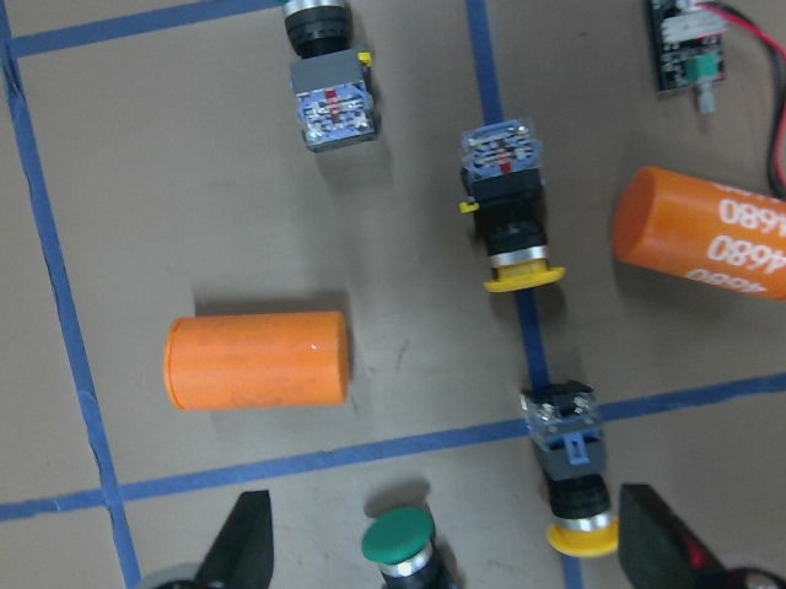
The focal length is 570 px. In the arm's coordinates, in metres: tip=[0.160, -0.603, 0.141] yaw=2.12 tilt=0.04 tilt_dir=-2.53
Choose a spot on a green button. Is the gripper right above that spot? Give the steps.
Green button: at (402, 533)
Going straight down, the gripper lands at: (422, 385)
Gap right in the image ≈ -0.012 m
Gap up in the image ≈ -0.072 m
Image right, in the arm's axes = (cos(yaw), sin(yaw)) = (cos(2.12), sin(2.12)) = (-0.522, 0.853)
Image up, in the arm's axes = (-sin(yaw), cos(yaw)) = (-0.853, -0.522)
Move = gap right * image right + gap up * image up = -0.012 * (-0.522, 0.853) + (-0.072) * (-0.853, -0.522) = (0.068, 0.027) m
Target = tip + move = (0.160, -0.603) + (0.068, 0.027) = (0.228, -0.576) m
Distance to move = sqrt(0.068^2 + 0.027^2) = 0.073 m
Lined up (within 0.02 m)? 0.073 >= 0.02, so no
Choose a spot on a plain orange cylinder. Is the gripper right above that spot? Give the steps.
Plain orange cylinder: at (283, 358)
Going straight down, the gripper lands at: (422, 385)
Gap right in the image ≈ -0.064 m
Gap up in the image ≈ 0.023 m
Image right, in the arm's axes = (cos(yaw), sin(yaw)) = (cos(2.12), sin(2.12)) = (-0.522, 0.853)
Image up, in the arm's axes = (-sin(yaw), cos(yaw)) = (-0.853, -0.522)
Move = gap right * image right + gap up * image up = -0.064 * (-0.522, 0.853) + 0.023 * (-0.853, -0.522) = (0.014, -0.067) m
Target = tip + move = (0.160, -0.603) + (0.014, -0.067) = (0.174, -0.670) m
Distance to move = sqrt(0.014^2 + (-0.067)^2) = 0.068 m
Lined up (within 0.02 m)? 0.068 >= 0.02, so no
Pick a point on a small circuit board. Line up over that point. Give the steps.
Small circuit board: at (685, 31)
Going straight down, the gripper lands at: (422, 385)
Gap right in the image ≈ 0.129 m
Gap up in the image ≈ 0.174 m
Image right, in the arm's axes = (cos(yaw), sin(yaw)) = (cos(2.12), sin(2.12)) = (-0.522, 0.853)
Image up, in the arm's axes = (-sin(yaw), cos(yaw)) = (-0.853, -0.522)
Move = gap right * image right + gap up * image up = 0.129 * (-0.522, 0.853) + 0.174 * (-0.853, -0.522) = (-0.216, 0.019) m
Target = tip + move = (0.160, -0.603) + (-0.216, 0.019) = (-0.056, -0.584) m
Distance to move = sqrt((-0.216)^2 + 0.019^2) = 0.217 m
Lined up before the move (within 0.02 m)? 0.217 >= 0.02, so no
